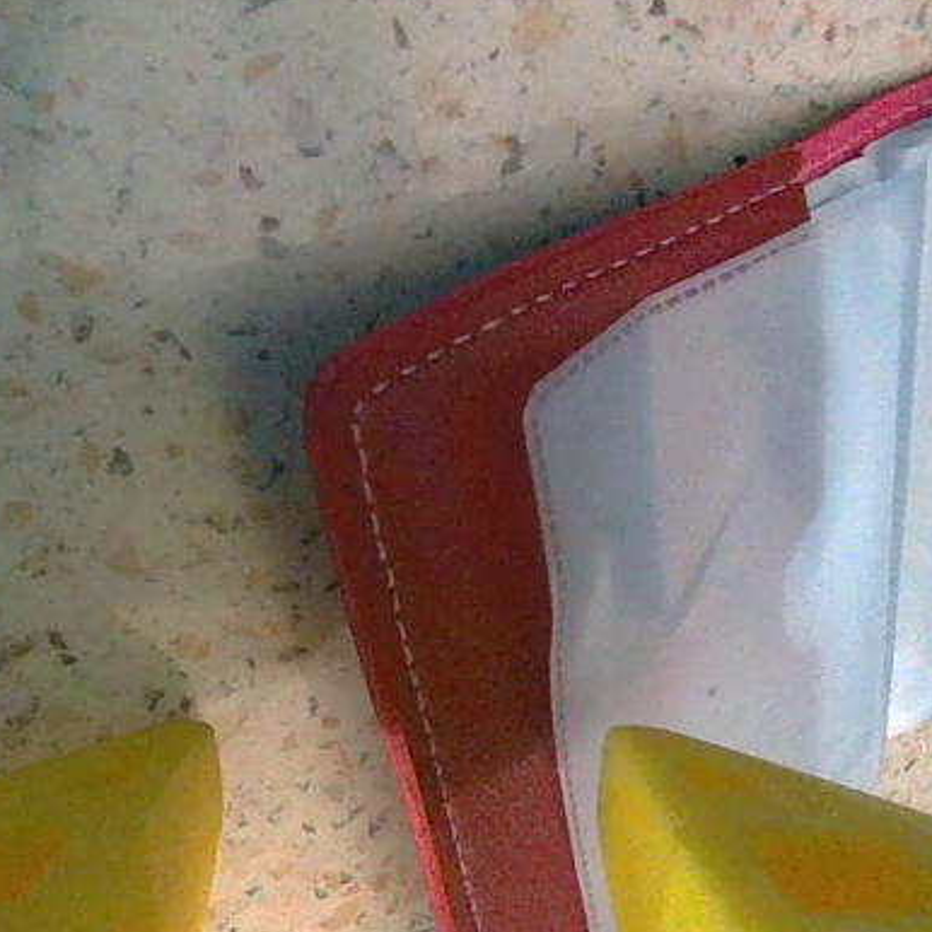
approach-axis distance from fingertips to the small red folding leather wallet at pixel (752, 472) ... 1.0 in
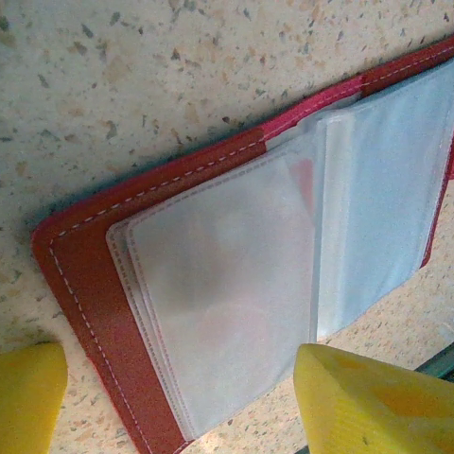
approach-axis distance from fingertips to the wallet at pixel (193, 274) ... 0.4 in
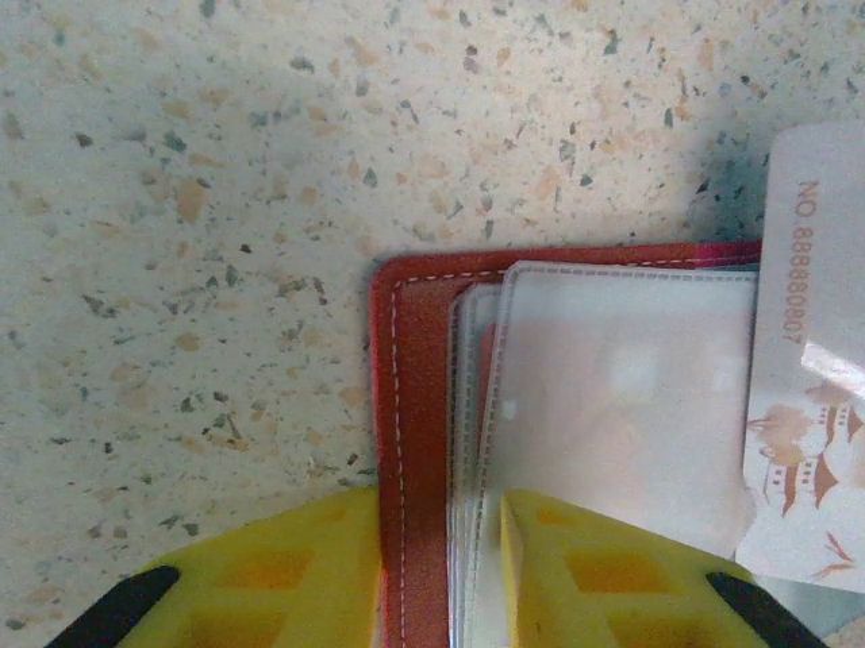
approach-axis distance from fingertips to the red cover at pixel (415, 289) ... 0.3 in
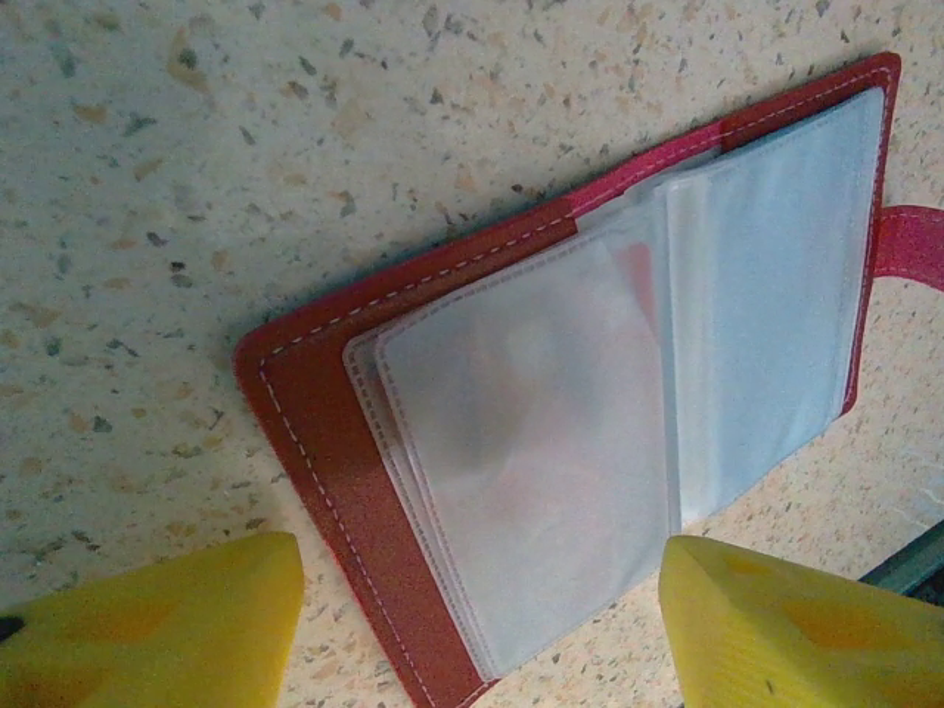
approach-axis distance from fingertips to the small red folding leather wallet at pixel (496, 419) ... 0.6 in
